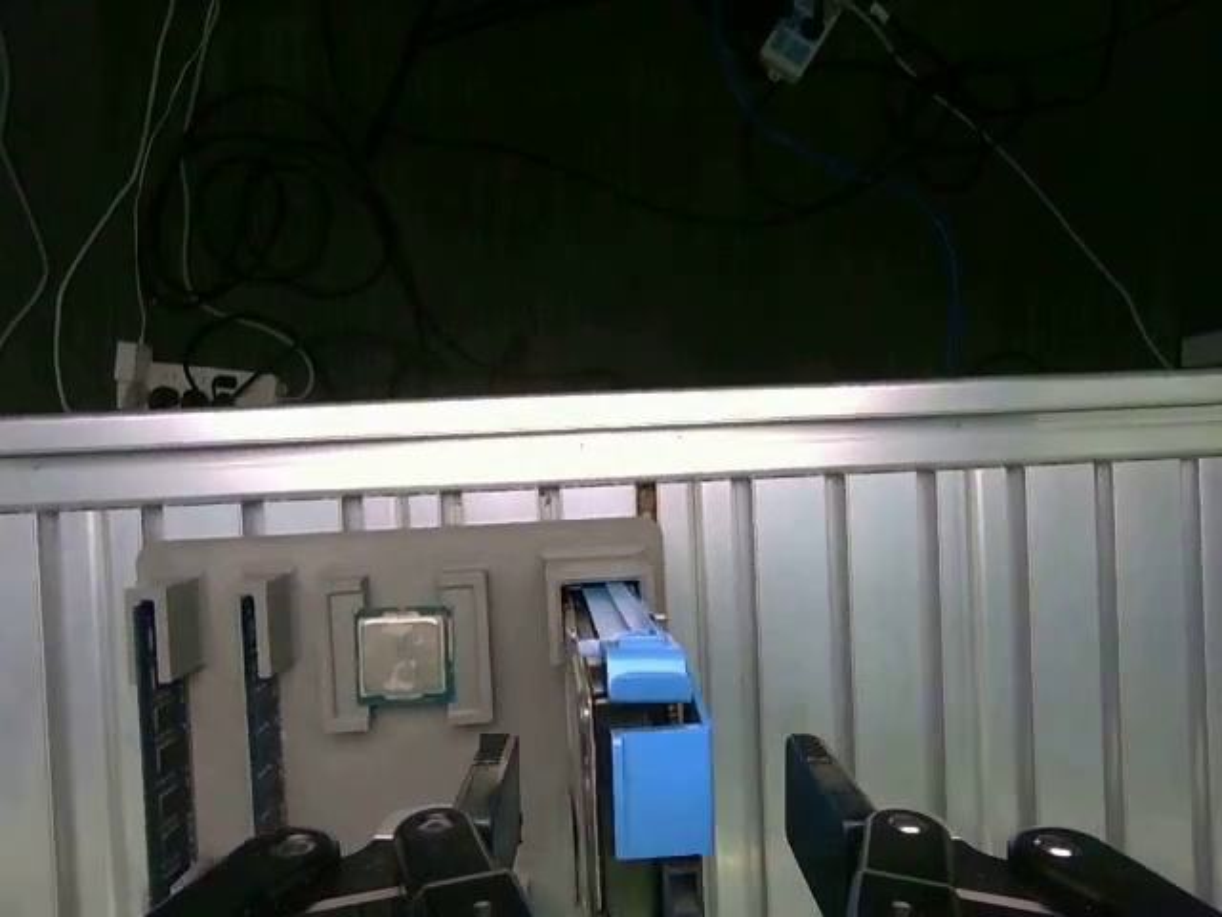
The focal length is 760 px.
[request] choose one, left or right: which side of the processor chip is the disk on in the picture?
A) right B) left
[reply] A
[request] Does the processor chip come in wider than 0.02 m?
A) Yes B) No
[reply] A
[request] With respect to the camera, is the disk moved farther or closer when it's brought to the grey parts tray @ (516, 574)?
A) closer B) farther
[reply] B
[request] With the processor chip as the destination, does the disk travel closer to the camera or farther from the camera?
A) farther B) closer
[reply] A
